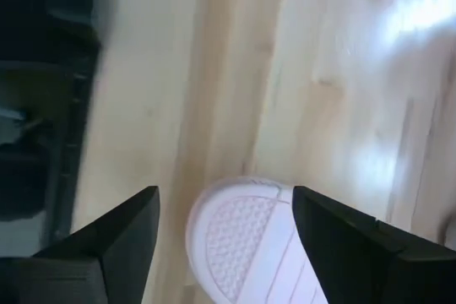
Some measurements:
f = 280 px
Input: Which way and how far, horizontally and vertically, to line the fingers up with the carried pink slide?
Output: 17 mm to the right, 76 mm down
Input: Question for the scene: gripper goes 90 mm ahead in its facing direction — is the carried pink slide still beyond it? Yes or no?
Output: no
